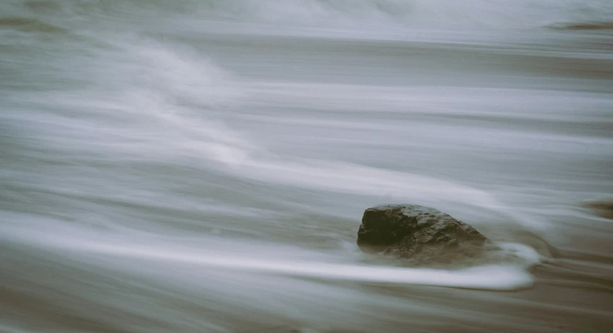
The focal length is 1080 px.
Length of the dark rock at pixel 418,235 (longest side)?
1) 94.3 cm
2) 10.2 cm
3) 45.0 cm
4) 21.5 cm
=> 3
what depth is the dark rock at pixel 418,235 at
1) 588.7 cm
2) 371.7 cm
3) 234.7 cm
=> 2
